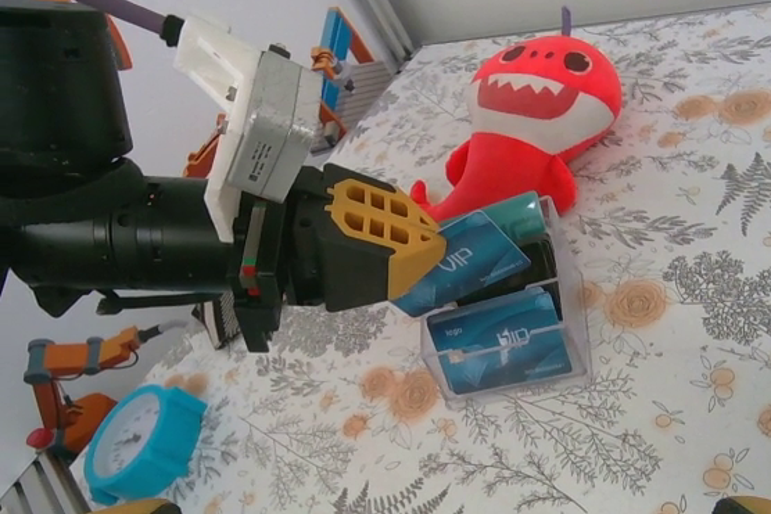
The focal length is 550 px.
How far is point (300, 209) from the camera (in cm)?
25.4
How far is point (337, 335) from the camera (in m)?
0.504
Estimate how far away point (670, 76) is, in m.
0.485
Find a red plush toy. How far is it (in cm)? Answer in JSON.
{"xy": [547, 96], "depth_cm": 42.3}
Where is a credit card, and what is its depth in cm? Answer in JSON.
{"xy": [504, 322], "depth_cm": 36.0}
